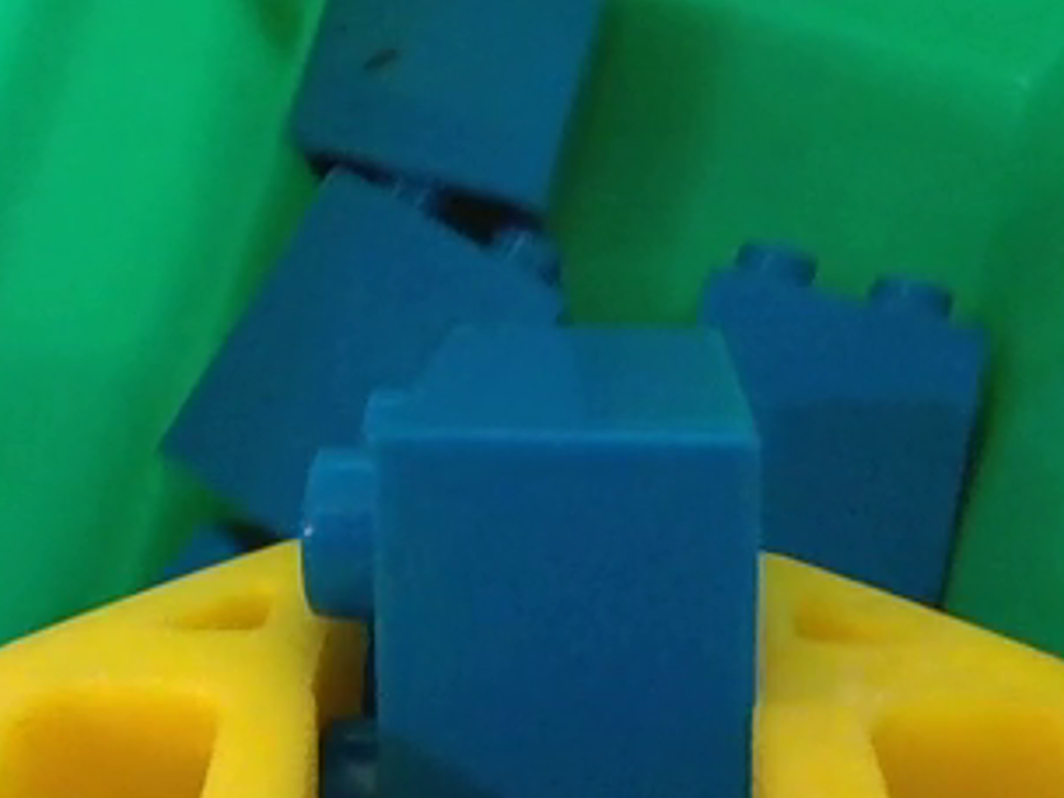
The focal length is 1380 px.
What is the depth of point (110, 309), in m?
0.154
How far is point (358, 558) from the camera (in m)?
0.074
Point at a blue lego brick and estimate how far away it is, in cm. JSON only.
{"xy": [565, 523], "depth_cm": 6.8}
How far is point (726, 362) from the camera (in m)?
0.086
